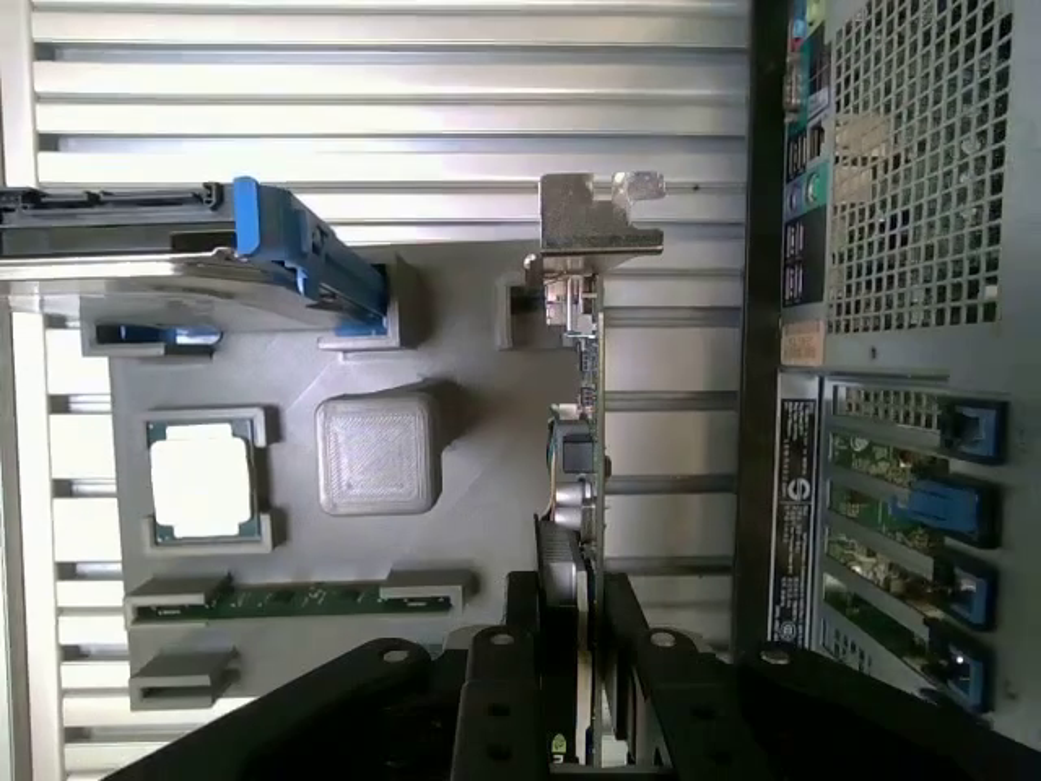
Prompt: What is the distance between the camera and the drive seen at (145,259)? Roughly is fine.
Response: 14 cm

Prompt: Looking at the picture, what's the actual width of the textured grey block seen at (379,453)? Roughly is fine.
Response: 3 cm

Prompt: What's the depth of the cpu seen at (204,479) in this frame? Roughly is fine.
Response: 28 cm

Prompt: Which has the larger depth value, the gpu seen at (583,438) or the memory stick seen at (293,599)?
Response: the memory stick

